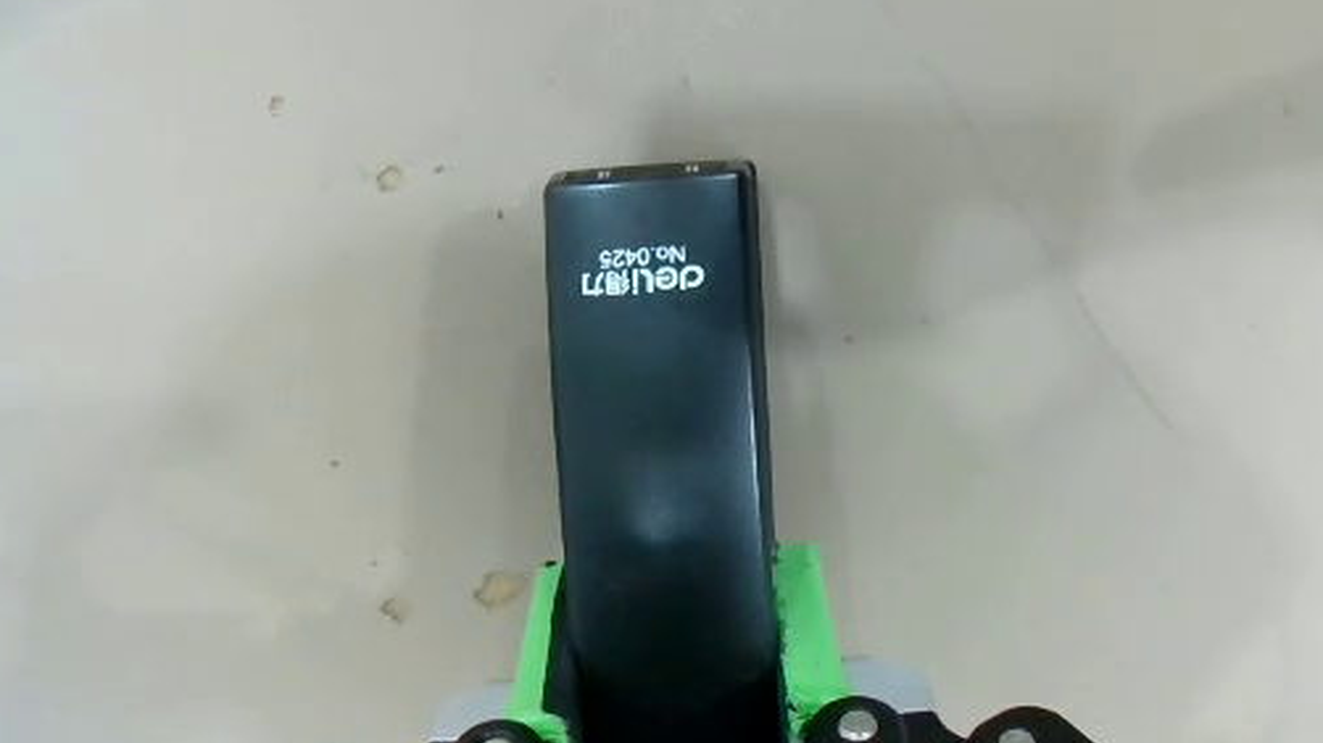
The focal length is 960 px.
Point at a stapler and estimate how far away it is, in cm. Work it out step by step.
Pixel: (668, 422)
Opposite edges: (564, 559), (777, 546)
Size in the image = sqrt((777 - 564)**2 + (559 - 546)**2) = 213 px
Physical size ~ 2.9 cm
Depth = focal length * physical size / size in the image = 960 * 2.9 / 213 = 13.1 cm
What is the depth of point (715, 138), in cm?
15.5
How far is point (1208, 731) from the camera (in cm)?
18.6
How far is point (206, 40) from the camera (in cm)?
14.7
